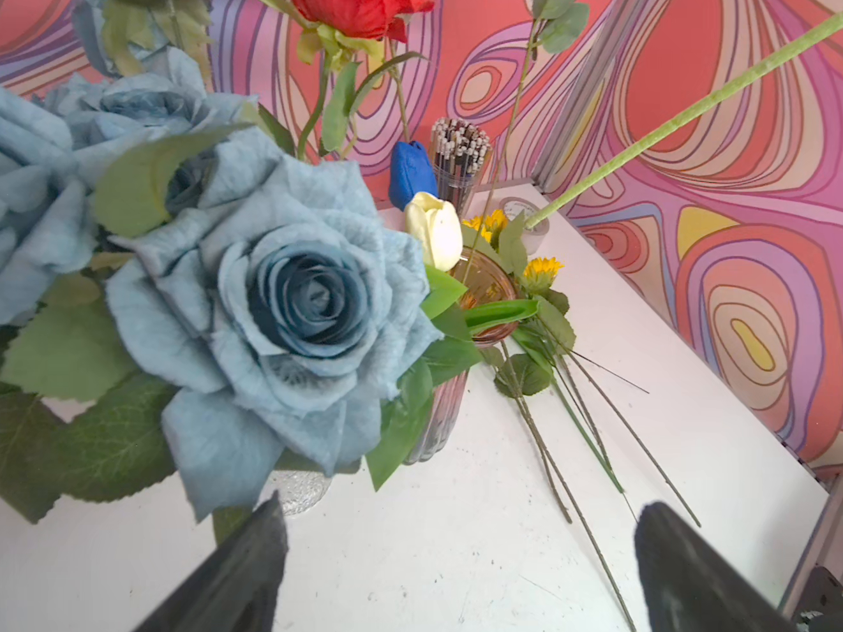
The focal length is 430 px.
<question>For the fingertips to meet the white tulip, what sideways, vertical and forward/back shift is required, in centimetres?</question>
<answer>1.3 centimetres left, 1.3 centimetres up, 15.0 centimetres forward</answer>
